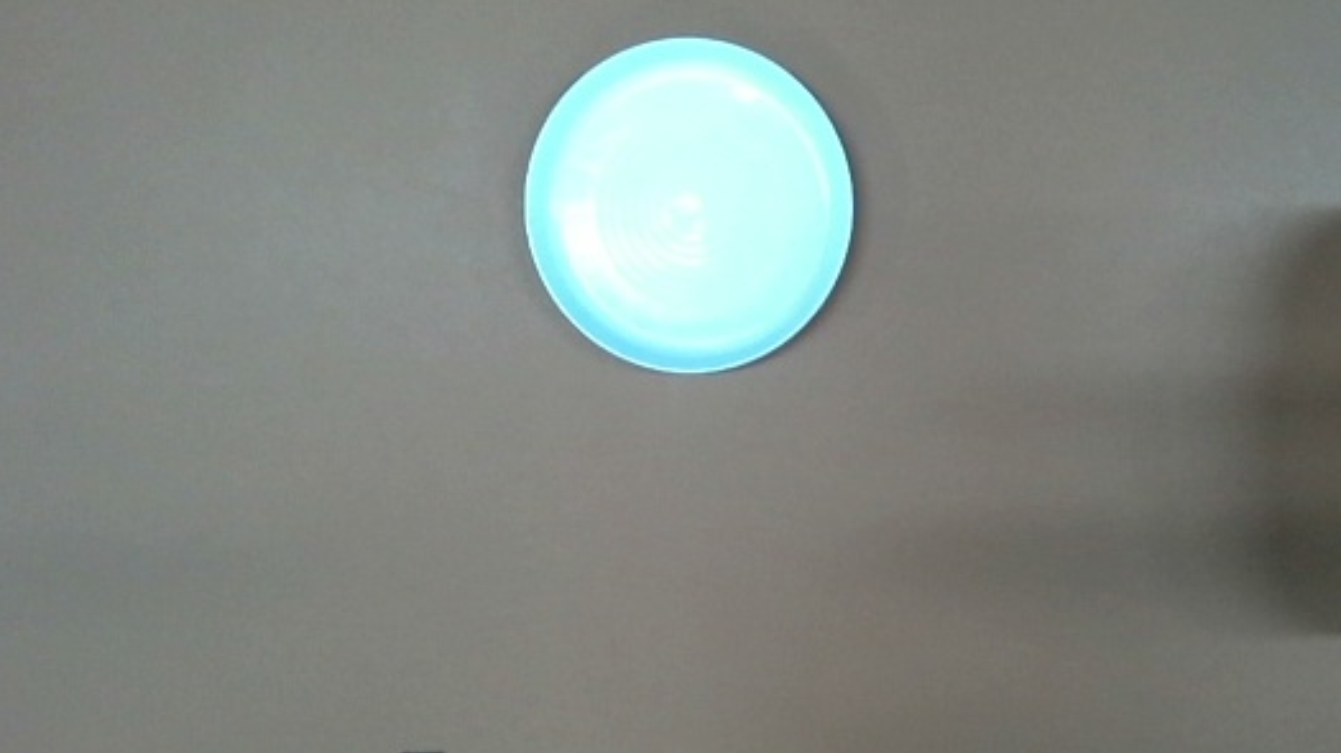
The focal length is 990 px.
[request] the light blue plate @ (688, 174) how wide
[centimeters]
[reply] 18.6 centimeters
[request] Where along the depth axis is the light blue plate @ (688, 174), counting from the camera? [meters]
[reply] 0.568 meters
